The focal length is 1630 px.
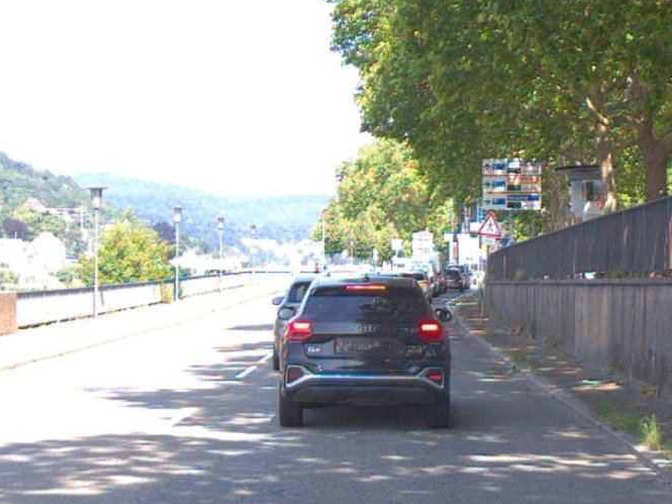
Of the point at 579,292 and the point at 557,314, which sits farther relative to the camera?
the point at 557,314

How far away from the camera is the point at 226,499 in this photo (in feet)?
37.4

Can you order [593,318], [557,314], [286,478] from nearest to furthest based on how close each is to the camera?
[286,478] → [593,318] → [557,314]

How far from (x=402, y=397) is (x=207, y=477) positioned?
13.9ft

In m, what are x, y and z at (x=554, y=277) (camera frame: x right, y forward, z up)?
(4.51, 33.53, -0.50)

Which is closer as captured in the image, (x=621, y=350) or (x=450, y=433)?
(x=450, y=433)

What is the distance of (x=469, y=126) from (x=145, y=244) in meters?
24.5

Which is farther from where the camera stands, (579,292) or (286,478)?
(579,292)

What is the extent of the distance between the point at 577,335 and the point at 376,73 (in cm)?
2526

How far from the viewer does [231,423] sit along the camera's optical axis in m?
16.9

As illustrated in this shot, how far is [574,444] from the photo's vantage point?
1510 cm

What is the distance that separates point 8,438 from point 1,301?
86.3 feet

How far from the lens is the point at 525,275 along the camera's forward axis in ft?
140

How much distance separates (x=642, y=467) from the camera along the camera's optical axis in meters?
13.3

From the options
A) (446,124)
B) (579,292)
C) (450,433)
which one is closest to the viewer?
(450,433)

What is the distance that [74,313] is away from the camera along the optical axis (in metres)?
52.6

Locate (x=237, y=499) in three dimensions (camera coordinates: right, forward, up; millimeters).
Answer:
(-684, 11478, -1660)

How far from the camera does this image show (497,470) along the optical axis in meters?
13.1

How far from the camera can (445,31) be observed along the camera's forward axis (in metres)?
40.2

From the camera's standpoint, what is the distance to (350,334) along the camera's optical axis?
16224 millimetres

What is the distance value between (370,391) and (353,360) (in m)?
0.34

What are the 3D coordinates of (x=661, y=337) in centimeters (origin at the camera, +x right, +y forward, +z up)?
(416, 2069, -104)

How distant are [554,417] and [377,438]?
133 inches
